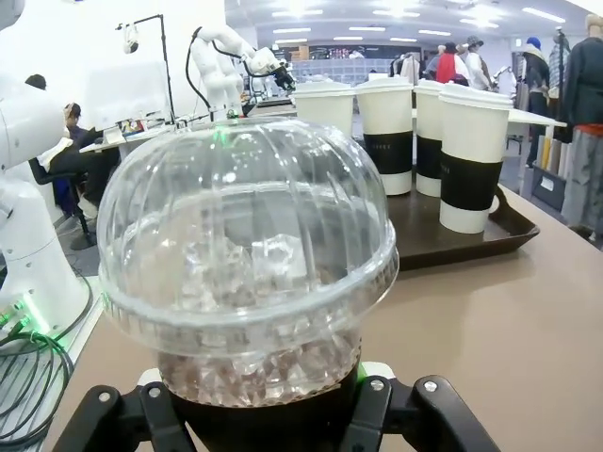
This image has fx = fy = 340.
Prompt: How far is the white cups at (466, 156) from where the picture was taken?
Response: 13.2in

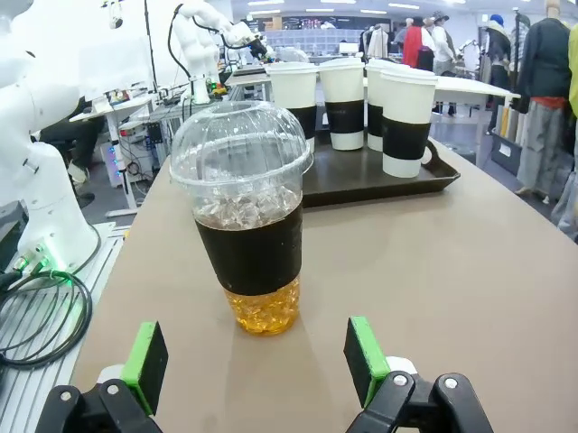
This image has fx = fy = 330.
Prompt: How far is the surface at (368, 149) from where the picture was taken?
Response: 24.2in

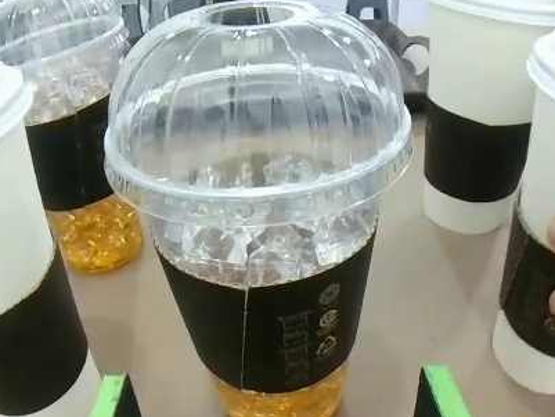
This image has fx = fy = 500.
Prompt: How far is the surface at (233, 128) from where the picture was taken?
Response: 4.7in

